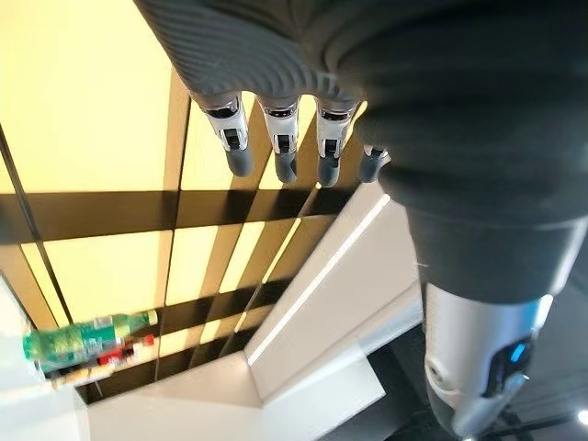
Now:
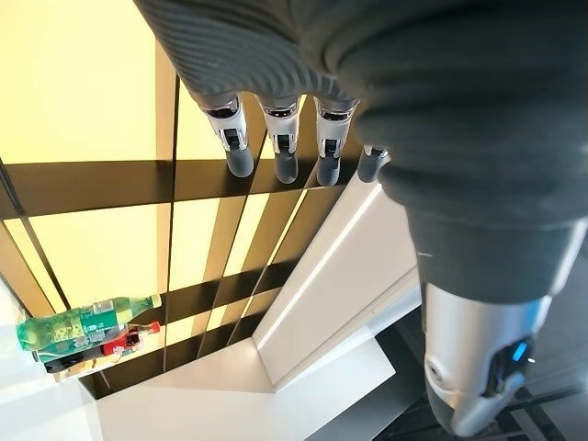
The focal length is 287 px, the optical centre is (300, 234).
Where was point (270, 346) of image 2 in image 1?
[261, 361]
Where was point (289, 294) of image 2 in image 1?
[282, 311]
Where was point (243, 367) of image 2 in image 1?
[232, 381]
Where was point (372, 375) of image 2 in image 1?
[362, 395]
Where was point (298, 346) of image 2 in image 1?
[288, 364]
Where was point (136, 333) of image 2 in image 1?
[131, 347]
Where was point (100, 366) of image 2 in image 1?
[95, 375]
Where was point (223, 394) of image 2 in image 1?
[212, 407]
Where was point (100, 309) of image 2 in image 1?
[100, 324]
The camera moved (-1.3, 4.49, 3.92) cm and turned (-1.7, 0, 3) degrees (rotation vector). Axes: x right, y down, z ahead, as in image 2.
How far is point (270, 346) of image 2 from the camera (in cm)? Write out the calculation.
In image 1: (261, 361)
Lens distortion: small
Without the rotation = (261, 361) rotated by (1.7, 0, -3) degrees = (268, 353)
Shift in y = 353 - 346 = 7 px, too small to triangulate
Depth by eye ≈ 126.1 cm
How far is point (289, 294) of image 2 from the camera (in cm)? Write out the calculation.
In image 1: (282, 311)
Lens distortion: small
Without the rotation = (282, 311) rotated by (1.7, 0, -3) degrees = (286, 303)
Shift in y = 303 - 294 = 9 px, too small to triangulate
Depth by eye ≈ 107.3 cm
